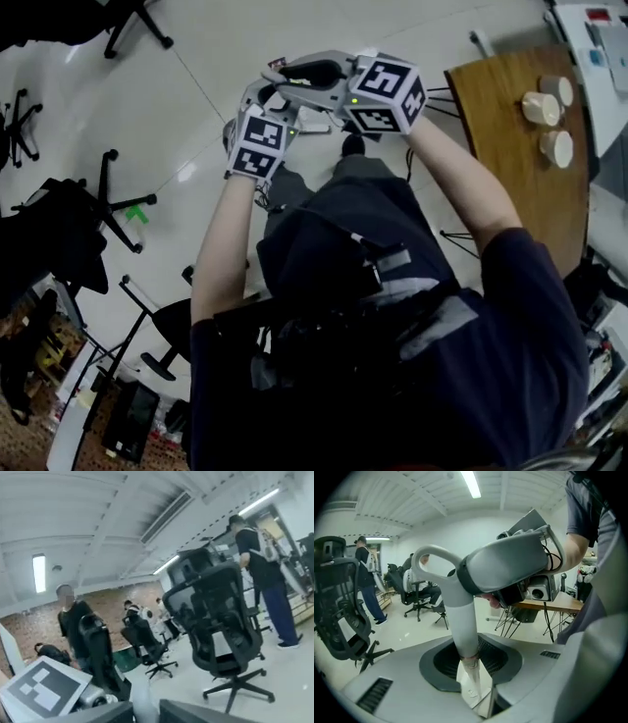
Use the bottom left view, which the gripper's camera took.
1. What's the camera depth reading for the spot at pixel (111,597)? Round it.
14 ft
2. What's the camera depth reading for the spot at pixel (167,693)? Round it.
5 ft
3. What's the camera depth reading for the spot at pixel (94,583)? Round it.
13 ft
